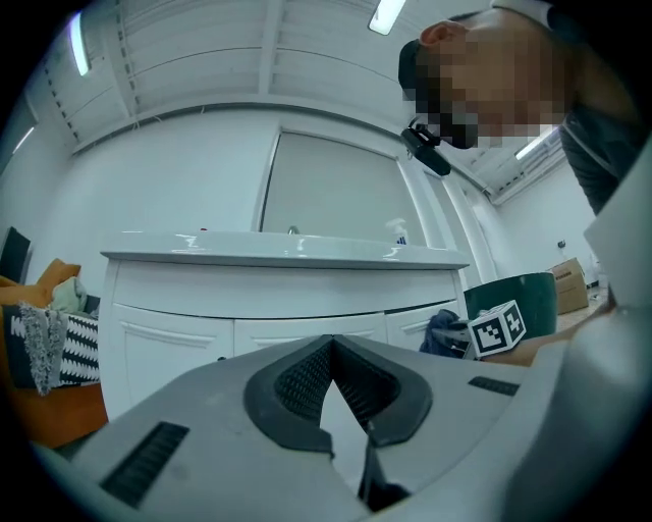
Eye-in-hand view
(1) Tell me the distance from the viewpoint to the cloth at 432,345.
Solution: Roughly 0.290 m.
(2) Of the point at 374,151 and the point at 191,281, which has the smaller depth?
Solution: Should be the point at 191,281.
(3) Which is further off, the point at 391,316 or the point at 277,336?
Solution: The point at 391,316, I'd say.
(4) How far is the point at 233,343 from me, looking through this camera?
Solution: Its depth is about 0.213 m.
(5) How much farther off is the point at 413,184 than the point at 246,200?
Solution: 0.798 m, approximately.
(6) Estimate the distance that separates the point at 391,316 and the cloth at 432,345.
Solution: Close to 0.128 m.
